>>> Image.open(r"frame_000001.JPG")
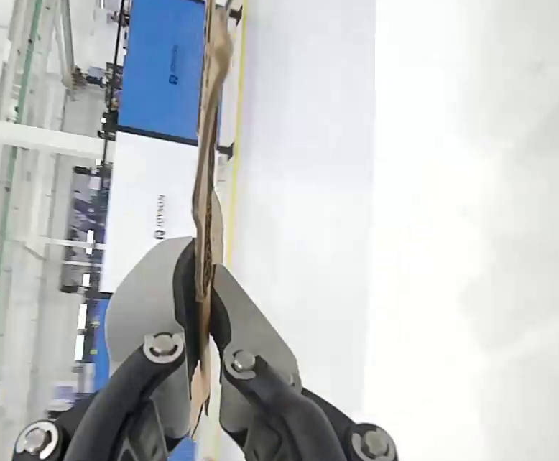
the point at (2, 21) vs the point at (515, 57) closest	the point at (515, 57)
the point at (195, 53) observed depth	129.0 inches
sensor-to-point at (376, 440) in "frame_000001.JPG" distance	2.9 inches
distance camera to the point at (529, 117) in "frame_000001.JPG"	16.3 inches
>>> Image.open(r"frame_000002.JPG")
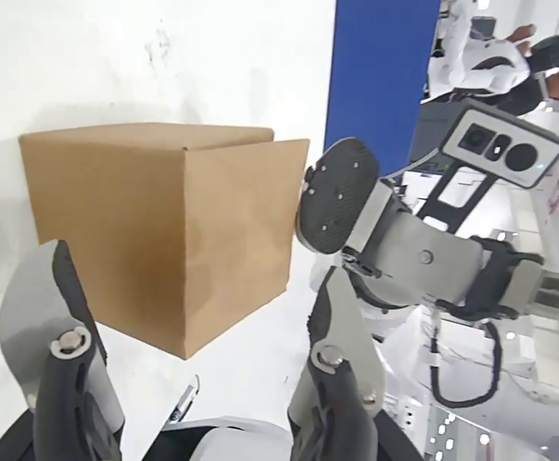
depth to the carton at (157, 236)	4.5 inches
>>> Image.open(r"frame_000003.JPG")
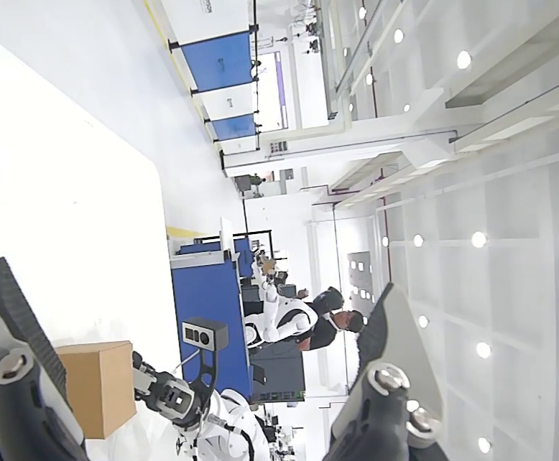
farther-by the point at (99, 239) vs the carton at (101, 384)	7.9 inches
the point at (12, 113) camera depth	12.5 inches
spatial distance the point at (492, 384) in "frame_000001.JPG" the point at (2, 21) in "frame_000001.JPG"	239.5 inches
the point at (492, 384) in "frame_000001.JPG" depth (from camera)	15.2 inches
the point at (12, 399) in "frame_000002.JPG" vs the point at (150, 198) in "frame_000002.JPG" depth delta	0.9 inches
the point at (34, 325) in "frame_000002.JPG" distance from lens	2.9 inches
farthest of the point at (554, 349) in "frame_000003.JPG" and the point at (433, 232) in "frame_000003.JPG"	the point at (433, 232) in "frame_000003.JPG"
